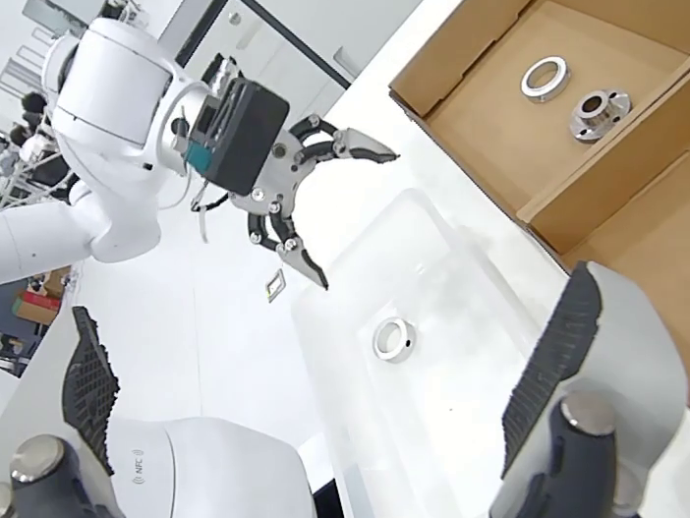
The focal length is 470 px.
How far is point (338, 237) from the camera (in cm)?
71.4
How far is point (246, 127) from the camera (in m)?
0.28
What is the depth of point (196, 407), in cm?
240.6
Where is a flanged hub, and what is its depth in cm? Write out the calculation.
Position in the image: (598, 113)
Edges: (572, 135), (621, 91)
Size in pixels = √((621 - 572)² + (135 - 91)²) = 66 px
Physical size ≈ 5.9 cm
Depth = focal length × physical size / size in pixels = 470 × 5.9 / 66 = 42.0 cm
